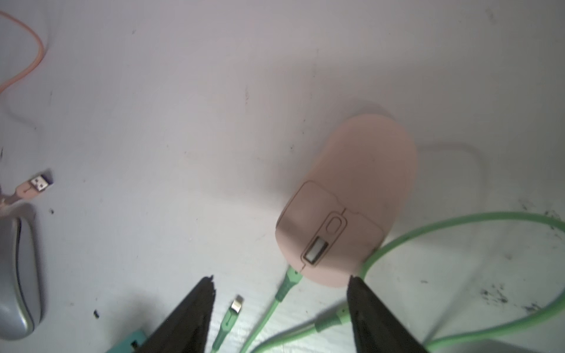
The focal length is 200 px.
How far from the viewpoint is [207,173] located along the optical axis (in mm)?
165

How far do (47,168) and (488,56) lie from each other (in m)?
0.389

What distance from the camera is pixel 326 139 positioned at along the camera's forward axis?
0.147 meters

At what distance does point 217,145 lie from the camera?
0.165 m

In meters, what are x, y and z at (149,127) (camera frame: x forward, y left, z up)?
(0.179, 0.119, 0.039)

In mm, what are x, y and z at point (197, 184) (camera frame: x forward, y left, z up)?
(167, 70, -8)

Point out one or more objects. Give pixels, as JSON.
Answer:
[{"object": "pink wireless mouse", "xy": [348, 201]}, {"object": "green cable", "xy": [282, 290]}]

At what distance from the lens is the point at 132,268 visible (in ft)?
0.577

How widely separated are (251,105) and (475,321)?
0.667ft

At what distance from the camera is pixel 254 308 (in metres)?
0.152

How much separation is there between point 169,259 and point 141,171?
0.077 meters

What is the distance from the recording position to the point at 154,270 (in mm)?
171

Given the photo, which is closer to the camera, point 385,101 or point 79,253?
point 385,101

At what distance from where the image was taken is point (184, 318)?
0.068m

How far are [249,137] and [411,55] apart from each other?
128mm

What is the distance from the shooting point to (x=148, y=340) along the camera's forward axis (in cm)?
6.1

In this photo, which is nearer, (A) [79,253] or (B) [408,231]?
(B) [408,231]
